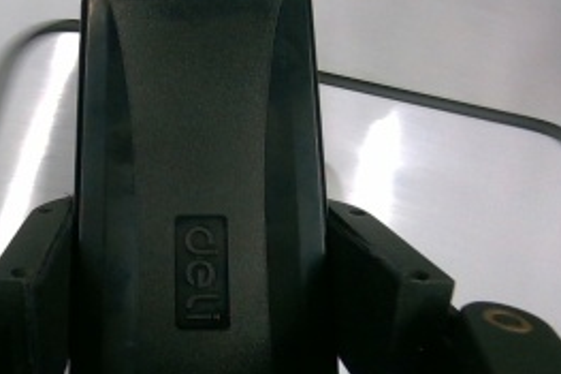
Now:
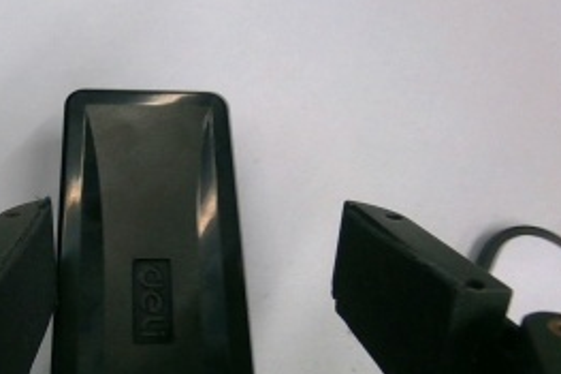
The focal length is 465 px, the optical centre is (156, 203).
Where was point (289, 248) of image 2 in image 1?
out of view
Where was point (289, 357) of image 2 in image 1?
out of view
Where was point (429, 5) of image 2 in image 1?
out of view
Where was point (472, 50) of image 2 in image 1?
out of view
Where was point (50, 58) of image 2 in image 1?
out of view
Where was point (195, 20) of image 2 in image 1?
out of view
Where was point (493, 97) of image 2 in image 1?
out of view
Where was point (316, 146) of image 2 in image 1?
out of view
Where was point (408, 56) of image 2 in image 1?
out of view
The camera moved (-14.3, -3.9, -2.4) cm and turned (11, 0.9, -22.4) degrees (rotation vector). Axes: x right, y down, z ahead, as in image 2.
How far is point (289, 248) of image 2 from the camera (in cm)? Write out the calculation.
Match in image 1: out of view, so can't triangulate
Estimated depth ~ 15.9 cm
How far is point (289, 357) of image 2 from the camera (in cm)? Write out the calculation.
Match in image 1: out of view, so can't triangulate
Estimated depth ~ 14.6 cm
